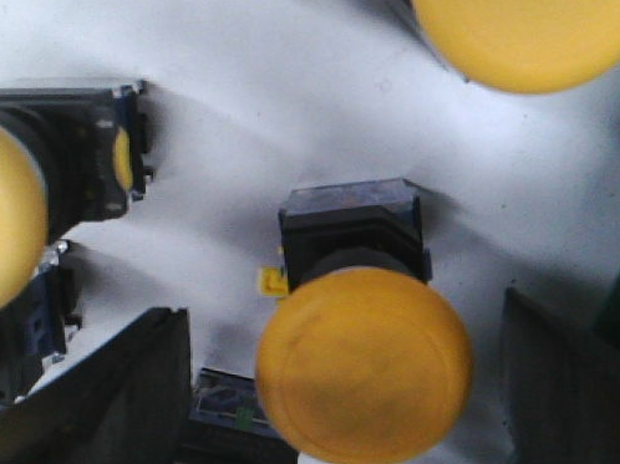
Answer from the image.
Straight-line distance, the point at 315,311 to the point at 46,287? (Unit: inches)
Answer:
3.7 inches.
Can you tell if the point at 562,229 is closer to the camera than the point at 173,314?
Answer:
Nope.
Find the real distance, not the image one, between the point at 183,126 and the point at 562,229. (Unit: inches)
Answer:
4.4 inches.
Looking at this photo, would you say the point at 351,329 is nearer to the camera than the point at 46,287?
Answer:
Yep.
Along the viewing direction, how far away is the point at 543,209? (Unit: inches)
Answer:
6.9 inches.
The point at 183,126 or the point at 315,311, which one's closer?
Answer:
The point at 315,311.
